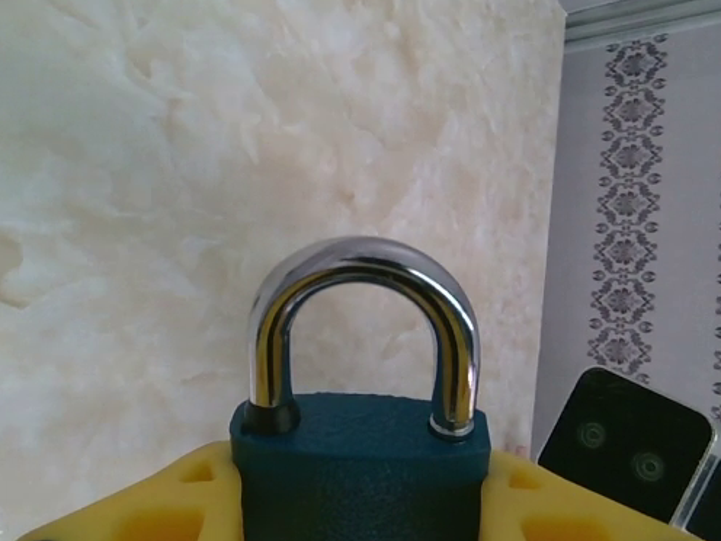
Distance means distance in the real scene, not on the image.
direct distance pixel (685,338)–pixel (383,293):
16.7 inches
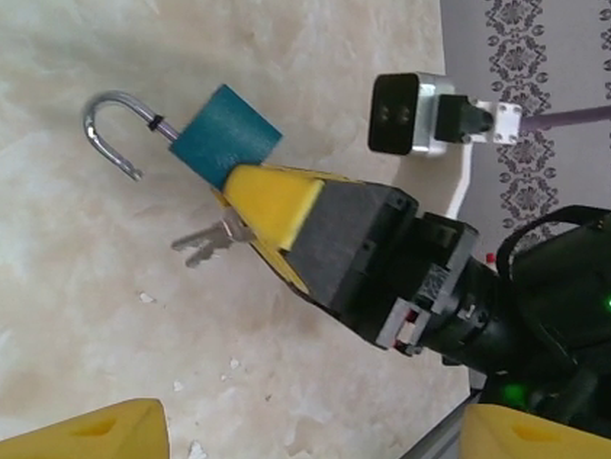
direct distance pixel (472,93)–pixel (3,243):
25.5 inches
